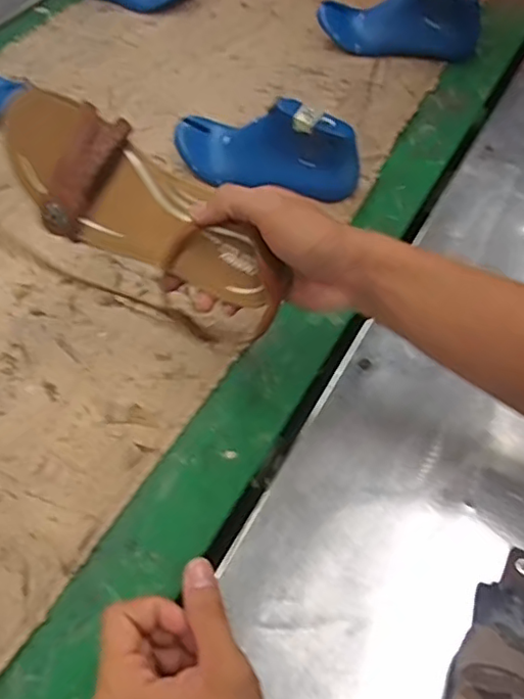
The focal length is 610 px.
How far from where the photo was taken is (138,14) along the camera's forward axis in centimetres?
101.1

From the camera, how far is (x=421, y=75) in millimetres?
806

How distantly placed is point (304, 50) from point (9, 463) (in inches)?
28.00

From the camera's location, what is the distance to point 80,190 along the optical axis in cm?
42.4

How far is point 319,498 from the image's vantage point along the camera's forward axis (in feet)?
1.546

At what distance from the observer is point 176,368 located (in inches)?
21.77

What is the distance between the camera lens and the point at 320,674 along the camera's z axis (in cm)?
40.1

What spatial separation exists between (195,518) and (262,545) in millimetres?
56

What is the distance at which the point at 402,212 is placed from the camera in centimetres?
65.6

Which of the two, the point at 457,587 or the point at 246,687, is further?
the point at 457,587

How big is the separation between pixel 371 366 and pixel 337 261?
158mm

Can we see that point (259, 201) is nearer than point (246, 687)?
No

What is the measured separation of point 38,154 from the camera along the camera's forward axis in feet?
1.424

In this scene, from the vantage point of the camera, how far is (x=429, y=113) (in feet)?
2.497

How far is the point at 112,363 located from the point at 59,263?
0.144 m

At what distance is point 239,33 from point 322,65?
17.6 cm

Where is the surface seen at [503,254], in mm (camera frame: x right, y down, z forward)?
(252, -99, 624)

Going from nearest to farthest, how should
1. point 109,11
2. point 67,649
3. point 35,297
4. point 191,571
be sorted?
point 191,571 < point 67,649 < point 35,297 < point 109,11

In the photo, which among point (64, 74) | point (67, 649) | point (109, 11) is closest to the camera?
point (67, 649)

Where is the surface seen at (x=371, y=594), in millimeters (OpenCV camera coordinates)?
(78, 173, 429)

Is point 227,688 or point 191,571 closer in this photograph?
point 227,688

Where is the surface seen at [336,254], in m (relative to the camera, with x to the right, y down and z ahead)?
(0.051, -0.064, 0.411)

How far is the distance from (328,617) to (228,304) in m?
0.234
